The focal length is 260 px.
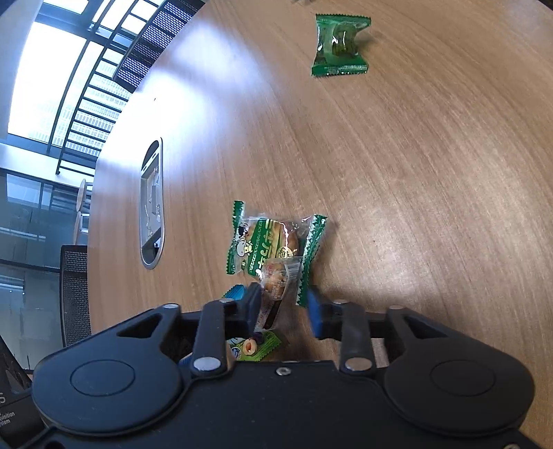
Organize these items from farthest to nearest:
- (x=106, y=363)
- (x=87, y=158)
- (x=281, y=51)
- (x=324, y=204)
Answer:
(x=87, y=158) → (x=281, y=51) → (x=324, y=204) → (x=106, y=363)

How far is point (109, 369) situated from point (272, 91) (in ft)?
0.879

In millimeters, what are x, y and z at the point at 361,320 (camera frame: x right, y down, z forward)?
(27, 31, 82)

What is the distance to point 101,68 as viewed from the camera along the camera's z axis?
1.104 metres

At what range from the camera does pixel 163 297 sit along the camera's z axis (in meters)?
0.308

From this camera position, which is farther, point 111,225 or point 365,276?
point 111,225

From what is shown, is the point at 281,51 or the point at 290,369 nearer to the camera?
the point at 290,369

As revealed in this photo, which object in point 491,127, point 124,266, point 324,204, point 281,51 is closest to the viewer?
point 491,127

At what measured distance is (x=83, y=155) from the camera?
1.650 m

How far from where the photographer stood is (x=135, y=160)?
482mm

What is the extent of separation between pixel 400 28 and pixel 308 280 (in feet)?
0.772

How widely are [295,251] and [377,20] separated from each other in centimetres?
23.3

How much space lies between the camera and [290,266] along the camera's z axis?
0.165m

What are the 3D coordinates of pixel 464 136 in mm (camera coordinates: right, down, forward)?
(116, -59, 128)

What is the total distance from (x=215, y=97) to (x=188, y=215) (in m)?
0.166

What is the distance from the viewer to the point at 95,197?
73.8 centimetres

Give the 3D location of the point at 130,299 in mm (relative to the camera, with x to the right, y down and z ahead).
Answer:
(-271, 125, 387)

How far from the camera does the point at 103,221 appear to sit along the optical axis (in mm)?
592

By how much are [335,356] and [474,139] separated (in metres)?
0.170

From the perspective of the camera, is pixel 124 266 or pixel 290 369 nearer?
pixel 290 369

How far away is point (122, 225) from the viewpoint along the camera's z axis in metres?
0.460

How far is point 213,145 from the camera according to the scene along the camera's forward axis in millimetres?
290

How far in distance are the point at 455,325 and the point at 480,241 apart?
0.050 metres
